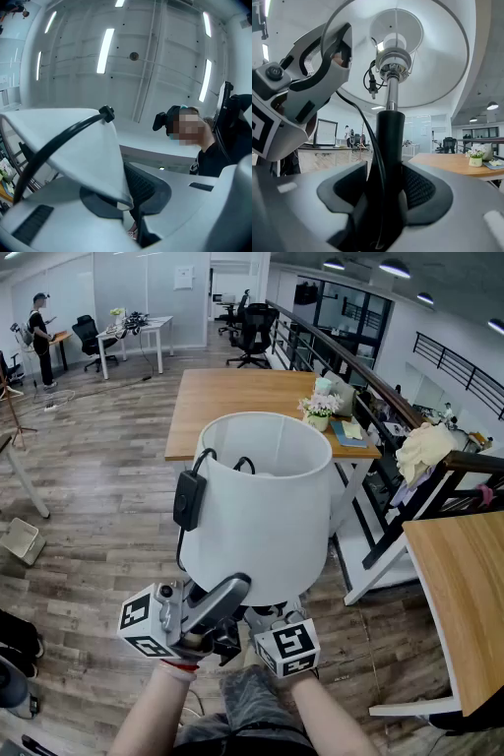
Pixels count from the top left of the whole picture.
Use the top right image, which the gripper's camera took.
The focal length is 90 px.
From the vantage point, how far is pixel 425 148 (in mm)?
4406

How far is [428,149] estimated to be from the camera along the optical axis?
4.34 meters

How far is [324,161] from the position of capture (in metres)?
2.84

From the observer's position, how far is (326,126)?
151.7cm

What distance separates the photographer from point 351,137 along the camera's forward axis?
4806 millimetres

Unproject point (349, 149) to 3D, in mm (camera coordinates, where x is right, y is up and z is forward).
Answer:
(-586, -483, 1732)

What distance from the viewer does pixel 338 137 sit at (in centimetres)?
504.7

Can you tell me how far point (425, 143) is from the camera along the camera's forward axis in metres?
4.44

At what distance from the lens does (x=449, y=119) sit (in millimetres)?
3978
